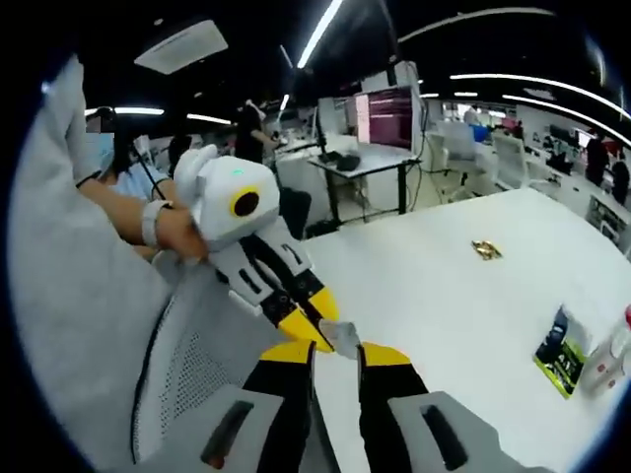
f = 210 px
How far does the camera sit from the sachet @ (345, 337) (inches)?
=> approx. 5 inches
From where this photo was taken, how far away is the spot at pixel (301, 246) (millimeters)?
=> approx. 194 millimeters
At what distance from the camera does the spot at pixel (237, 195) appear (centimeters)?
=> approx. 13 centimeters
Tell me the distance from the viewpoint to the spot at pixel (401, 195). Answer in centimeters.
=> approx. 81 centimeters
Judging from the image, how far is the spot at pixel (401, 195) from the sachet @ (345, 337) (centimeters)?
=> approx. 79 centimeters
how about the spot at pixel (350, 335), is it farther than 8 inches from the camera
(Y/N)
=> N
